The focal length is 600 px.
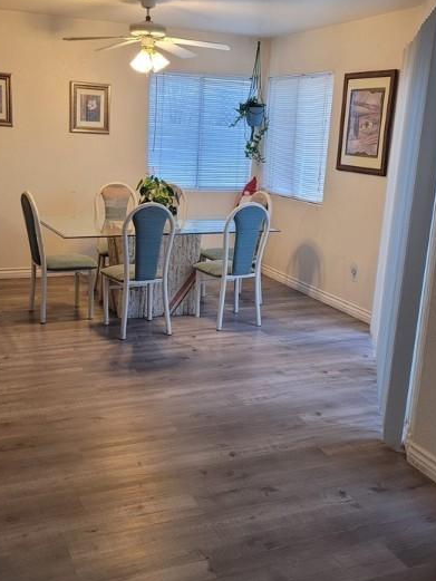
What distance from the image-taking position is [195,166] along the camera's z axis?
640cm

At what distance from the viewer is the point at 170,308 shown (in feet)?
16.4

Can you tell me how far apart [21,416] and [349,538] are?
1.72 metres

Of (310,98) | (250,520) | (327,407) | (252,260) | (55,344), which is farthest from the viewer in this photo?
(310,98)

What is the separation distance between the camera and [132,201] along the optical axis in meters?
5.52

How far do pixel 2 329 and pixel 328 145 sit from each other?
3271mm

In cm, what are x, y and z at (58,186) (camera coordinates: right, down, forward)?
(-156, -101, 575)

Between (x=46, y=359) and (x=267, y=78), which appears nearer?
(x=46, y=359)

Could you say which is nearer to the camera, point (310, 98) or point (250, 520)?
point (250, 520)

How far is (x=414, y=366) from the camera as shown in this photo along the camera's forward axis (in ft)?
9.75

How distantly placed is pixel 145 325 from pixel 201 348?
657 millimetres

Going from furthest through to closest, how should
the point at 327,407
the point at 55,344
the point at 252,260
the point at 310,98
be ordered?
the point at 310,98 > the point at 252,260 > the point at 55,344 > the point at 327,407

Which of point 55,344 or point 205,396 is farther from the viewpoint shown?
point 55,344

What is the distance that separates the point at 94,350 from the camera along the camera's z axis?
409 centimetres

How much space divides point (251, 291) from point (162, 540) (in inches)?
150

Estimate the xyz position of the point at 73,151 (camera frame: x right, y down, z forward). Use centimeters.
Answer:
(-141, -136, 575)

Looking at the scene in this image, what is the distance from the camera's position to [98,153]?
588cm

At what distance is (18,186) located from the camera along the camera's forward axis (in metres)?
5.58

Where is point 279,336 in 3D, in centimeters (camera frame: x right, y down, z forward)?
(47, 35, 466)

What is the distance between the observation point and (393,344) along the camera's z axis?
120 inches

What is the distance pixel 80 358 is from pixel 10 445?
1.15 m

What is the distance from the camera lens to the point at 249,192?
5.89 metres

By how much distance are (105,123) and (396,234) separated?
3.60 meters
